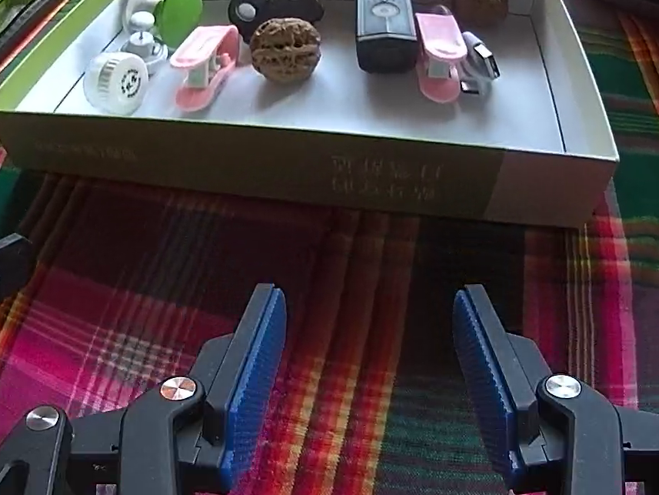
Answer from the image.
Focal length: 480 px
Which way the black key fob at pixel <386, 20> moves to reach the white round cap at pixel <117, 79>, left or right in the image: left.
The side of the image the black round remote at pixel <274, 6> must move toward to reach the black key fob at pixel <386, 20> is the right.
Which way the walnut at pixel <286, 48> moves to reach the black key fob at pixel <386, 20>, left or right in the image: right.
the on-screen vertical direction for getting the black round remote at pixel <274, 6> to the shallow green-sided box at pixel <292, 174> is down
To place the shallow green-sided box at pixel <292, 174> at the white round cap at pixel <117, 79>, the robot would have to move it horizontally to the left in the image.
